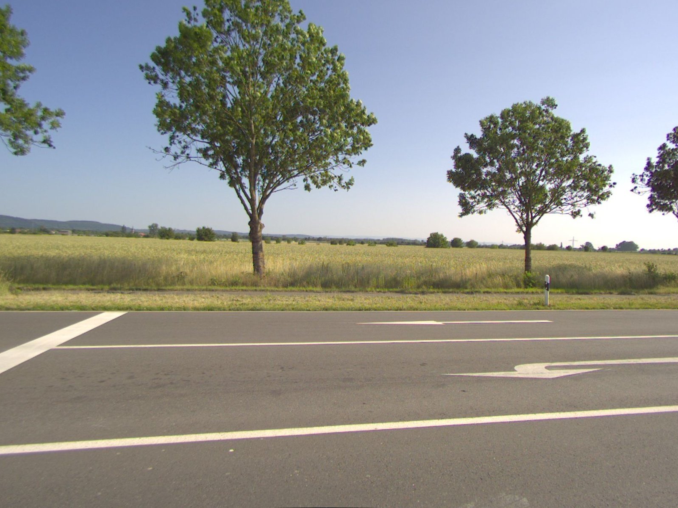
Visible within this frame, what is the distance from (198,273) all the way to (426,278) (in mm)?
11704

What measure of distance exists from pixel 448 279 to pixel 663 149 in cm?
1753

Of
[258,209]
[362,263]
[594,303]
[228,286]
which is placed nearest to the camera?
[594,303]

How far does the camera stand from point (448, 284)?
70.8ft

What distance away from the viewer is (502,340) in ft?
23.5

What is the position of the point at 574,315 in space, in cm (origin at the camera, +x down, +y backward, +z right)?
(149, -1067, 592)

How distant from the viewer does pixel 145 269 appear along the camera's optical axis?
20512 mm

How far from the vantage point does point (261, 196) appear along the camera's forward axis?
2012cm

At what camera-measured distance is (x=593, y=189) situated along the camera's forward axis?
21.1 metres

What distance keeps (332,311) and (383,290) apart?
8.23 meters

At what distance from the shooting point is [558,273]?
24.0 metres

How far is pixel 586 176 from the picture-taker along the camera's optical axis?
73.2 ft

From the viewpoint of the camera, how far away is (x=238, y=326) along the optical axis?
772 centimetres

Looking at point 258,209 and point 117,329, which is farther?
point 258,209

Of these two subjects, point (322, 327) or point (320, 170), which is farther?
point (320, 170)

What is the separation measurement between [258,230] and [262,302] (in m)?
8.46

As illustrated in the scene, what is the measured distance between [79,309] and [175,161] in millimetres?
11227

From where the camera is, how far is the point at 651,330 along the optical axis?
28.3 ft

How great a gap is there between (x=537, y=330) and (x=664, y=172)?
79.1 feet

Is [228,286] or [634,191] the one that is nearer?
[228,286]

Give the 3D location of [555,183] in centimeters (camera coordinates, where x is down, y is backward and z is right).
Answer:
(-350, -2193, 1117)

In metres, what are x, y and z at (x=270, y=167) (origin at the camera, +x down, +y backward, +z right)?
(-3.62, -18.19, -3.01)

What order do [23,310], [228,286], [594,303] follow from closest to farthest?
1. [23,310]
2. [594,303]
3. [228,286]
